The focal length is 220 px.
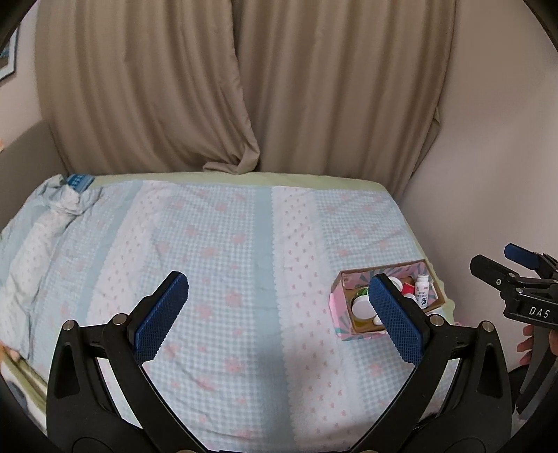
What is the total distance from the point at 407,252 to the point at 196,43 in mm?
1064

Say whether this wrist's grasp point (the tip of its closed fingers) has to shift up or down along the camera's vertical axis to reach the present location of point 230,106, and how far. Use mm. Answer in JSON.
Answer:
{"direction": "up", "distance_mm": 447}

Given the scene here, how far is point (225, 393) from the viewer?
14.50 inches

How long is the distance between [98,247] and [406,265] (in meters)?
1.11

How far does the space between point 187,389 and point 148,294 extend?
1.015ft

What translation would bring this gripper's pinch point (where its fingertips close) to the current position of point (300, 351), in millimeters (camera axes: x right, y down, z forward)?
(54, 302, 337)

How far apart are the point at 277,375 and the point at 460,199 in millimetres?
967

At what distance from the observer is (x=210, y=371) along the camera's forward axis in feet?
1.34

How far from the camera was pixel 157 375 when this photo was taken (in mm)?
365

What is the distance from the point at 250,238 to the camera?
74.2cm

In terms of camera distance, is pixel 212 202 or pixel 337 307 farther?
pixel 212 202

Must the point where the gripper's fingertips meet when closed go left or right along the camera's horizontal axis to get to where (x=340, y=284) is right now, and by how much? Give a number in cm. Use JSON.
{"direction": "right", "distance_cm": 16.5}

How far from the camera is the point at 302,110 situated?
0.82m

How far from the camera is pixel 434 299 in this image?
497mm

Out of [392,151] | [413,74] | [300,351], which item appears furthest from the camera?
[392,151]

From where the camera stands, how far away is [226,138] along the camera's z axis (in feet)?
2.62

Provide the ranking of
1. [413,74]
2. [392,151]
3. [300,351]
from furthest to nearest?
[392,151] > [413,74] > [300,351]

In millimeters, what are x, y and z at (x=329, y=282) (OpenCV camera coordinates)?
(154, 196, 627)

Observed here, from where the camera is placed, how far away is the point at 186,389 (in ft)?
1.17

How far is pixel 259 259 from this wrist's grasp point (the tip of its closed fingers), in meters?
0.56

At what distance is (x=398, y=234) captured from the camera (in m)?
0.78

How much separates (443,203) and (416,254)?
0.35 m

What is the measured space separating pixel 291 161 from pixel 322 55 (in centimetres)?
51.3

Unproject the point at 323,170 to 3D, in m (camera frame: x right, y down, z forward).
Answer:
(0.215, -0.230, 1.004)

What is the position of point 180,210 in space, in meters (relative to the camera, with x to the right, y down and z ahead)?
(-0.396, -0.031, 0.808)

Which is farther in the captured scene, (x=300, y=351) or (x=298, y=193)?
(x=298, y=193)

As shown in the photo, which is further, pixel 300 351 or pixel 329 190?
pixel 329 190
